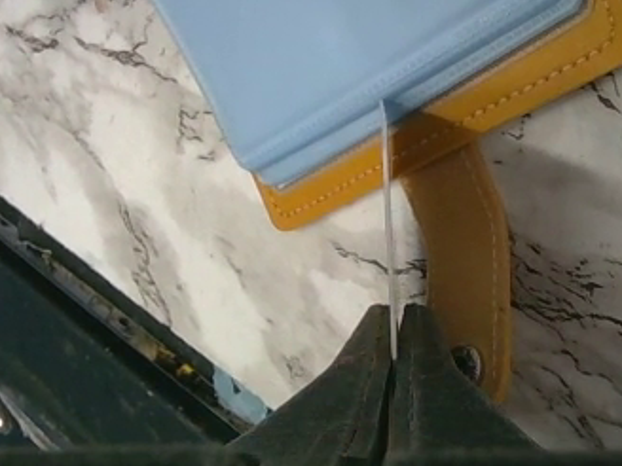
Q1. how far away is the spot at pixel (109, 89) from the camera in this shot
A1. ~23 centimetres

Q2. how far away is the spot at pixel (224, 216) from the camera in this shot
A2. ~21 centimetres

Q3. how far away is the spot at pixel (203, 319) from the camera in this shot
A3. ~23 centimetres

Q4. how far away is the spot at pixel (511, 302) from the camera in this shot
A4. ~15 centimetres

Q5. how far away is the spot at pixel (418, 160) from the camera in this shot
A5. ~15 centimetres

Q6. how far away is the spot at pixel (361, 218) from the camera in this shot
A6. ~18 centimetres

